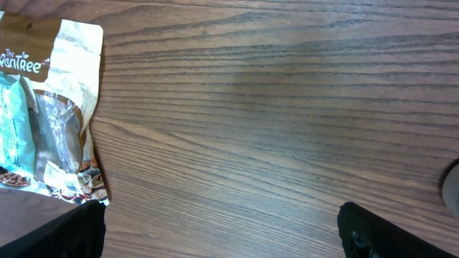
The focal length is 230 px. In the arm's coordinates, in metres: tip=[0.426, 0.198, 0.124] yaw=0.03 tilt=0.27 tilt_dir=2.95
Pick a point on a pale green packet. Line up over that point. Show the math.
Pale green packet: at (16, 142)
Spot straight below the gripper: (265, 117)
Offset right in the image ≈ -0.270 m
Offset up in the image ≈ -0.042 m
Image right, in the arm's axes = (cos(yaw), sin(yaw)) = (cos(0.03), sin(0.03)) = (1.000, 0.030)
Image up, in the arm's axes = (-sin(yaw), cos(yaw)) = (-0.030, 1.000)
Move = offset right × image right + offset up × image up = -0.270 × (1.000, 0.030) + (-0.042) × (-0.030, 1.000) = (-0.269, -0.050) m
New position = tip + move = (0.426, 0.198) + (-0.269, -0.050) = (0.157, 0.148) m
Distance to move = √((-0.269)² + (-0.050)²) = 0.274 m
Lined up before moving (within 0.02 m)? 0.274 ≥ 0.02, so no
